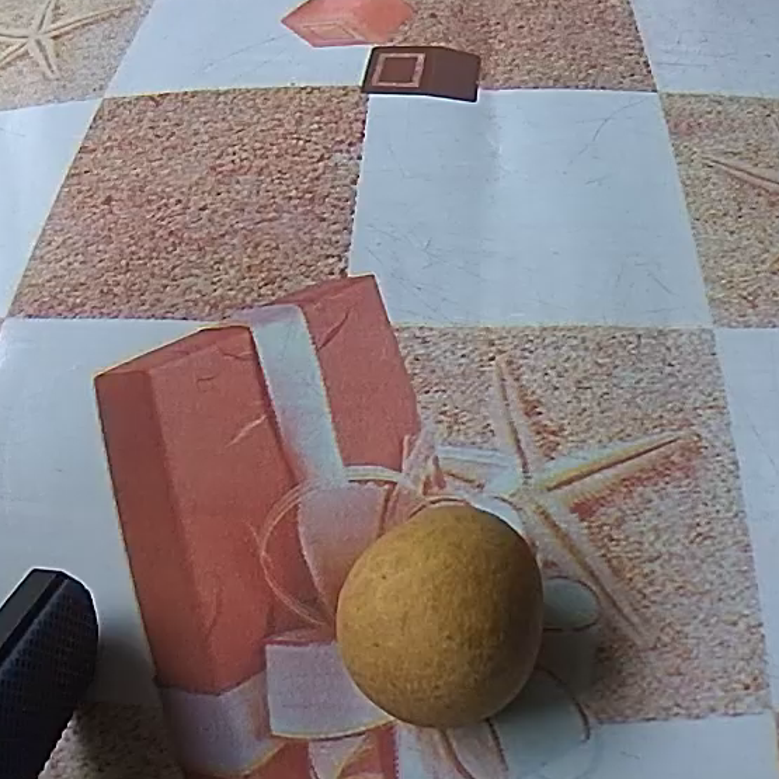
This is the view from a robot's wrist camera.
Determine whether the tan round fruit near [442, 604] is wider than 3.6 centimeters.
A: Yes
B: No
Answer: B
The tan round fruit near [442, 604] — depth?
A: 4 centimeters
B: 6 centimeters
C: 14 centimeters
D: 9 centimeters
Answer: D
